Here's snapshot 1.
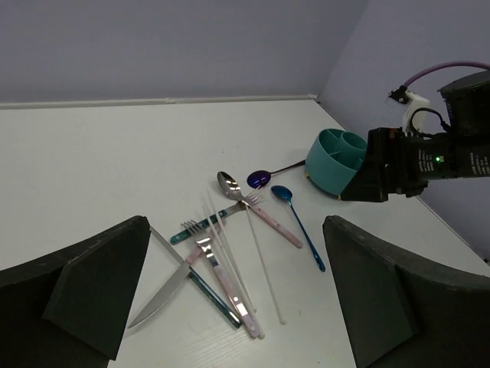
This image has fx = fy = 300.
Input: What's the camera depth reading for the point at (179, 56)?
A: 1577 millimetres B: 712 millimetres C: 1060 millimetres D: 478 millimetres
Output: B
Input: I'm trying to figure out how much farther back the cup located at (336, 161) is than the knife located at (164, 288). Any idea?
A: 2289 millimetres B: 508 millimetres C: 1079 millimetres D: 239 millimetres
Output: D
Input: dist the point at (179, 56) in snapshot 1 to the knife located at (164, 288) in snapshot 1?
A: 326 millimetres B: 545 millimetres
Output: B
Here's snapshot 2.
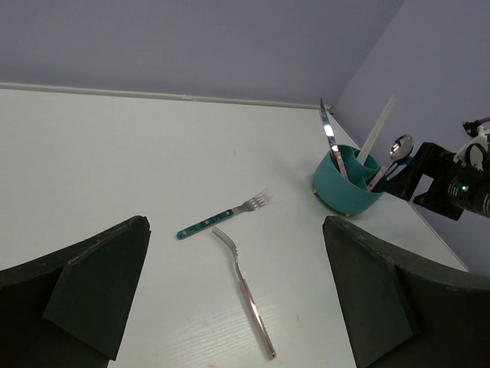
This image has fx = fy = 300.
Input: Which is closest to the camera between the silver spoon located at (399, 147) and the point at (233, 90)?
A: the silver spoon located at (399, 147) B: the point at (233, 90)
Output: A
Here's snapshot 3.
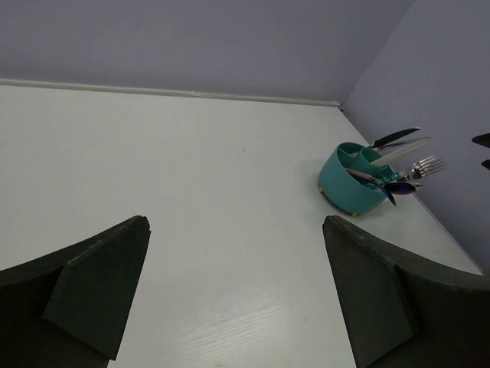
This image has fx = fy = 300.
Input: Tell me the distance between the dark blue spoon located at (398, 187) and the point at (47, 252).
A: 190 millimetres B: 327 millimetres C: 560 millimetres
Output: C
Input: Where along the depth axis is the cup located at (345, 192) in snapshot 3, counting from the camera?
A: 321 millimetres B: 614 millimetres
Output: B
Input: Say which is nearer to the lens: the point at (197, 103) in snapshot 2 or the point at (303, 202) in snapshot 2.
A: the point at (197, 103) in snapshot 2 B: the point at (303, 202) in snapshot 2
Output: B
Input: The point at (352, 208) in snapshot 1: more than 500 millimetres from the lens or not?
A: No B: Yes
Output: B
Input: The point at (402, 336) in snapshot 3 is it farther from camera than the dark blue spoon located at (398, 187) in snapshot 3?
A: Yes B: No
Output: B
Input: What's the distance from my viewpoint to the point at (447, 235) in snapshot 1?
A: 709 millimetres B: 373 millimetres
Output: A
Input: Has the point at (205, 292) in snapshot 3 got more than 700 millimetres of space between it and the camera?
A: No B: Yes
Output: A
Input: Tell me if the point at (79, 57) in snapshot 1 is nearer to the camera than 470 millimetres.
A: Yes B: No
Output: B
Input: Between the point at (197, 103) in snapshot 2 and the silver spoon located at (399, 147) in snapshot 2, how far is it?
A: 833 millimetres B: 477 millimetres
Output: B
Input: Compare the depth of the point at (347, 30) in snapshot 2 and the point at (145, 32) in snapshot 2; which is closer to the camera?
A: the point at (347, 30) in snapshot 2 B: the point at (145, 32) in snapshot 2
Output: B
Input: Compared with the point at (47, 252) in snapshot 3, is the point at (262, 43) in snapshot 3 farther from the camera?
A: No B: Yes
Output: B
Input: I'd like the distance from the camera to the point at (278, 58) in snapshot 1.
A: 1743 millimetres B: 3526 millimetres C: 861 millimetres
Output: C
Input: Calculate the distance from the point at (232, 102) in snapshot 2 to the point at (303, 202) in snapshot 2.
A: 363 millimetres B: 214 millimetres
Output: A
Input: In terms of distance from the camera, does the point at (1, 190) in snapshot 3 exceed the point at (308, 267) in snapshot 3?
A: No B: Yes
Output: A
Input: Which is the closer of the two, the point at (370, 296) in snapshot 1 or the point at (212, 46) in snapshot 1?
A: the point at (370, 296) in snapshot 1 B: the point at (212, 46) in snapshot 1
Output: A
